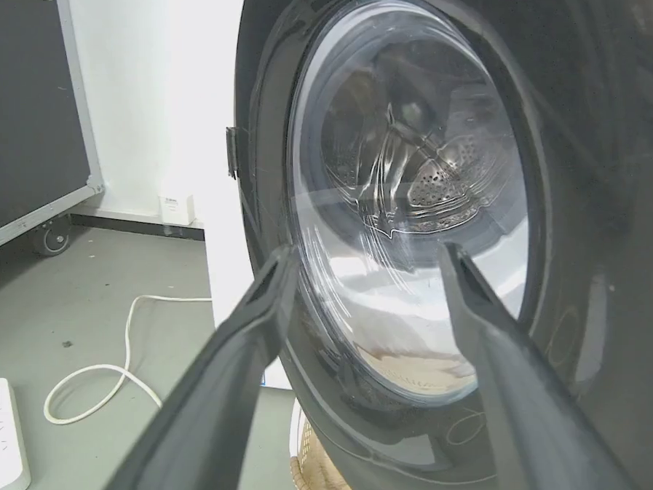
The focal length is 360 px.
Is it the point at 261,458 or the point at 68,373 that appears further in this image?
the point at 68,373

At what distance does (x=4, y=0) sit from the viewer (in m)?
0.796

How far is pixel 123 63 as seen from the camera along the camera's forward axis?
100.3cm

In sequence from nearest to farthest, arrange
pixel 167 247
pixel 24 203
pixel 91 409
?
pixel 91 409, pixel 24 203, pixel 167 247

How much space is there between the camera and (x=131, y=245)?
1204mm

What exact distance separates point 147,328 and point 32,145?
0.539 m

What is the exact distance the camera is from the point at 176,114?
3.436 feet

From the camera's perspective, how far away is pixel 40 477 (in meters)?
0.579

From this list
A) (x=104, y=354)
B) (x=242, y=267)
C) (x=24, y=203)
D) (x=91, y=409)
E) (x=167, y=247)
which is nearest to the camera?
(x=242, y=267)

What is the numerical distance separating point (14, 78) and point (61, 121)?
6.35 inches

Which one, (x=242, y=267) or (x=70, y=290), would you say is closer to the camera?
(x=242, y=267)

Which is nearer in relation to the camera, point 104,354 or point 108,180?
point 104,354

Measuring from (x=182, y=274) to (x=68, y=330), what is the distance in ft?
0.917

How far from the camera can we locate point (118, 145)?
112.9 cm

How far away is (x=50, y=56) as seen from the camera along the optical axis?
93.9 cm

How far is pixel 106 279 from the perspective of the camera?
1039 millimetres

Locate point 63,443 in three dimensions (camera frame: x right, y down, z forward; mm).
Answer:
(-423, 321, 628)

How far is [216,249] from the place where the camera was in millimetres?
556

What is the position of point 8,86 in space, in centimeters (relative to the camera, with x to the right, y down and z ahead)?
(-70.9, -35.5, 85.1)

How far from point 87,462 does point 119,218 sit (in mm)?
844

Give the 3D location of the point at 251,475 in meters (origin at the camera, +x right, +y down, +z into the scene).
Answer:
(-0.114, 0.354, 0.573)

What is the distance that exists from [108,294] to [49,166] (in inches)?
14.71

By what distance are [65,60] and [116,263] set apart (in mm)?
556
